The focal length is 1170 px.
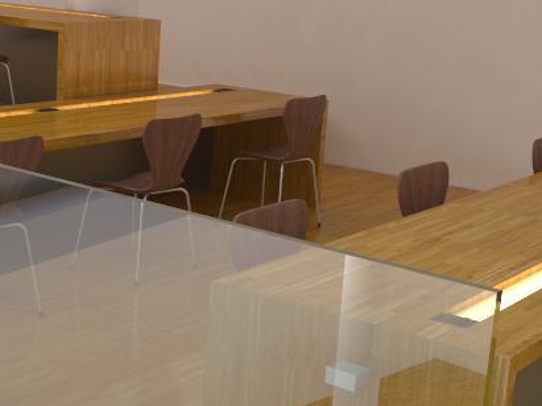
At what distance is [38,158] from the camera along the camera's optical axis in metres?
4.20

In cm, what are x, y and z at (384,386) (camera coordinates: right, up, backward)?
(24, -39, -250)

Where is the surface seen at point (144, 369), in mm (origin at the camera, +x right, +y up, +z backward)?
(-321, -422, -2941)

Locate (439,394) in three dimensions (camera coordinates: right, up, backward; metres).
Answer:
(0.35, -0.39, -2.42)

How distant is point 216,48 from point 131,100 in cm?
244

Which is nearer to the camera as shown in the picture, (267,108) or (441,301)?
(441,301)

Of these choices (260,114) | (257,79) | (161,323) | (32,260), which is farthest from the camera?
(257,79)

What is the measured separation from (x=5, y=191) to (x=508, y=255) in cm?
141

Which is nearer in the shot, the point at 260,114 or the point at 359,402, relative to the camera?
the point at 359,402

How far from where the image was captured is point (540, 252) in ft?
11.0

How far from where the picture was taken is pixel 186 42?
847cm

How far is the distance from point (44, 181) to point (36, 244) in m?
0.18

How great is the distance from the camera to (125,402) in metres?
3.00

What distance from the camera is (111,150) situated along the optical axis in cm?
610

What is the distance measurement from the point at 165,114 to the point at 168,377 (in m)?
2.77

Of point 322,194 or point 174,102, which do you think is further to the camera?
point 322,194

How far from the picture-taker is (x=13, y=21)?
5911 millimetres

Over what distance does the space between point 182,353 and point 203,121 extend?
275 centimetres

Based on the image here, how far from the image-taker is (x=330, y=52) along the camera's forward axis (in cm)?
784

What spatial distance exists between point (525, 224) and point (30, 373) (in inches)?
62.7

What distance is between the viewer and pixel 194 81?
27.8 feet

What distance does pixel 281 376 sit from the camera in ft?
8.77

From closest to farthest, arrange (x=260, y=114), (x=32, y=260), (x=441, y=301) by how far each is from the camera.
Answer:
(x=441, y=301) < (x=32, y=260) < (x=260, y=114)
